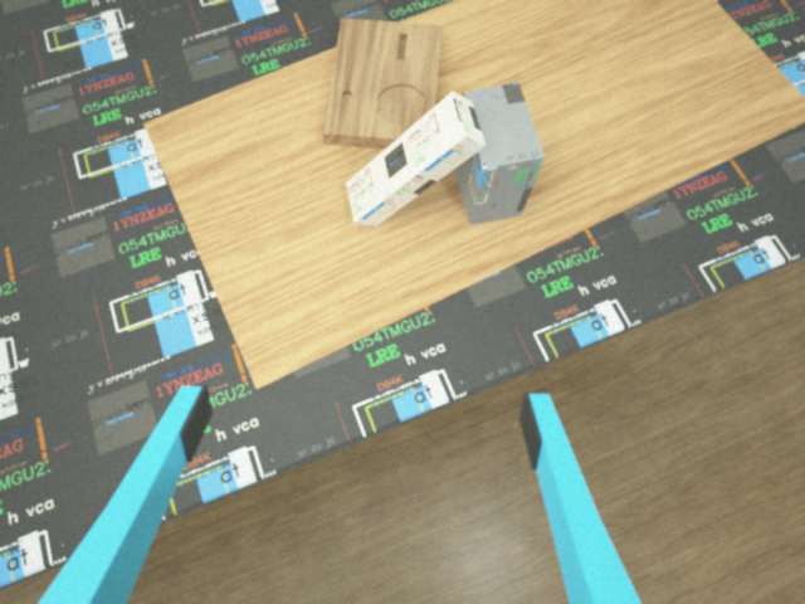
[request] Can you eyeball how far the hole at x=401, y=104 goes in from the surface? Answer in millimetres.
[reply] 4
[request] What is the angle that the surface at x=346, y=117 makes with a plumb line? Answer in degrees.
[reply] 90
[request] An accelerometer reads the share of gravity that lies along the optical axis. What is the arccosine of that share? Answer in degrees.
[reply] 20
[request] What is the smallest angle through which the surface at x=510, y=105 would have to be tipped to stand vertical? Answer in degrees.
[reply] 90
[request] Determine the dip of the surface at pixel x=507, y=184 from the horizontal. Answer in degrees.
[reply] 90
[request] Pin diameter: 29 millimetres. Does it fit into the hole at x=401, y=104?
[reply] yes
